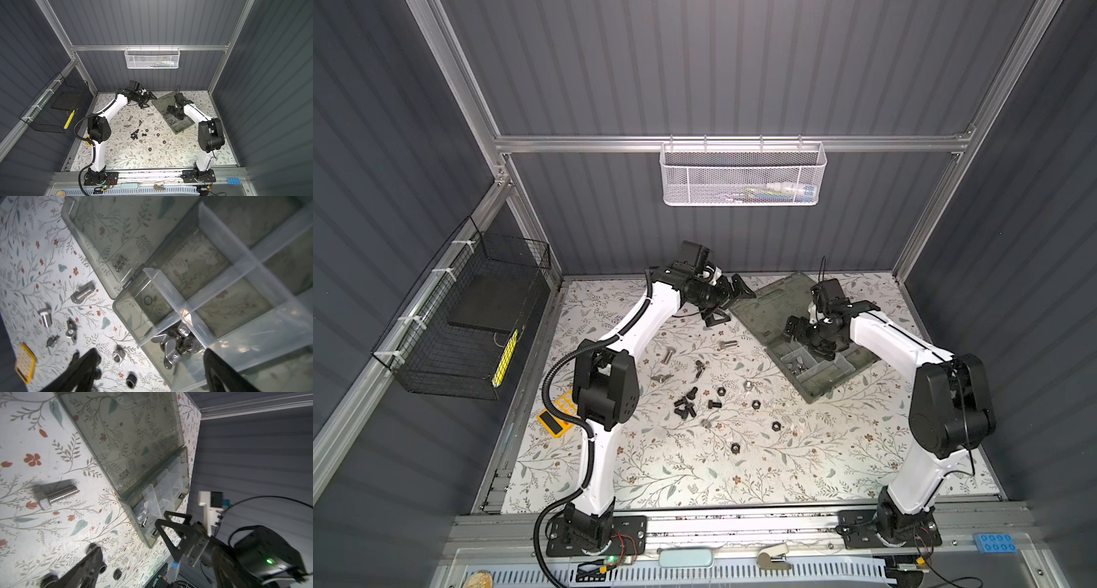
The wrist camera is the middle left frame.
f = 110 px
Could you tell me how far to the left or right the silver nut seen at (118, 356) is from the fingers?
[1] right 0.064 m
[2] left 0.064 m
2

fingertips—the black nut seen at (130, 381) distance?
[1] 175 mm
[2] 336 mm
1

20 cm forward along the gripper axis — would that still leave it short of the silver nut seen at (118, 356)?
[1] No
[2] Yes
1

